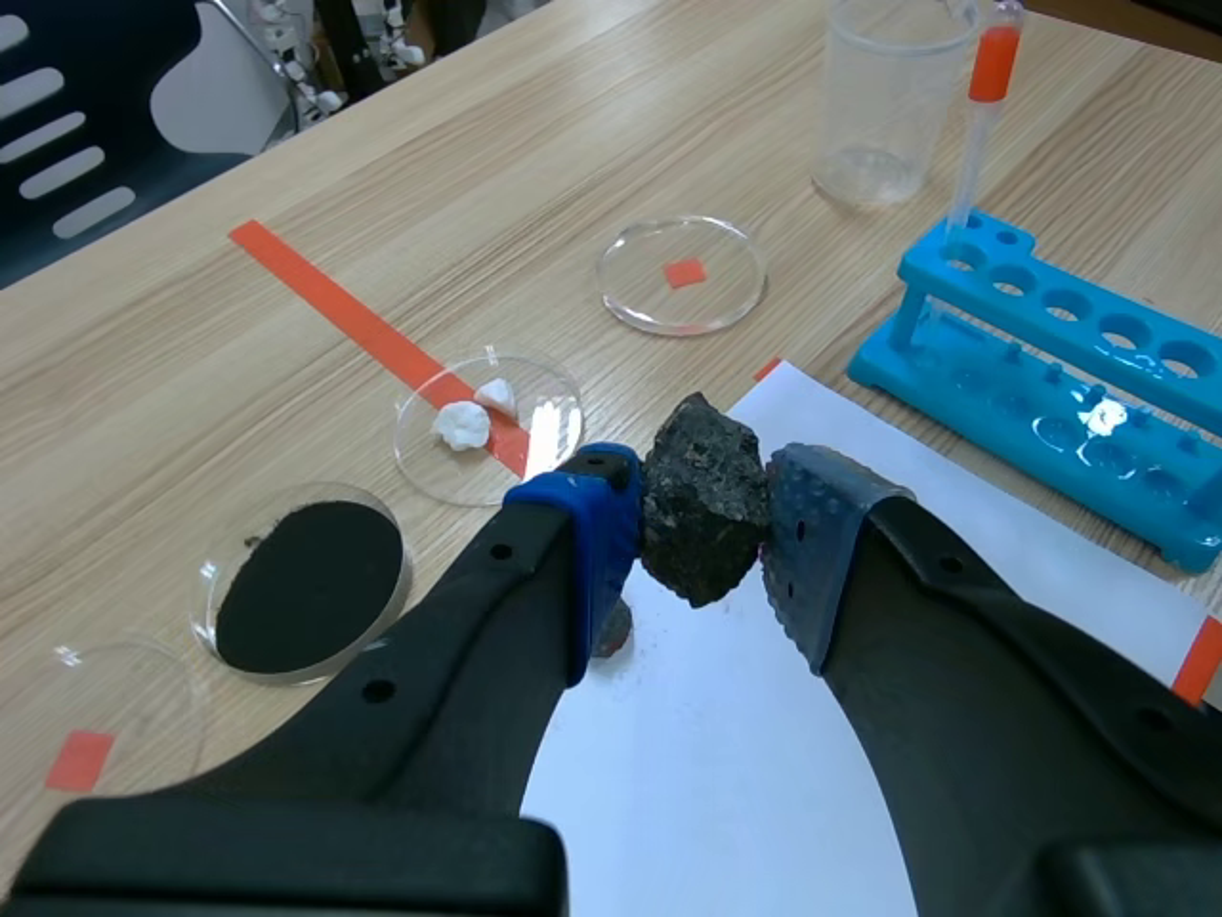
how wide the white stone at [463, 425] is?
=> 0.026m
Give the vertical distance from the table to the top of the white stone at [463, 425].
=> 0.016m
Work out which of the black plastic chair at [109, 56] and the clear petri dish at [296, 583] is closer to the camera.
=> The clear petri dish
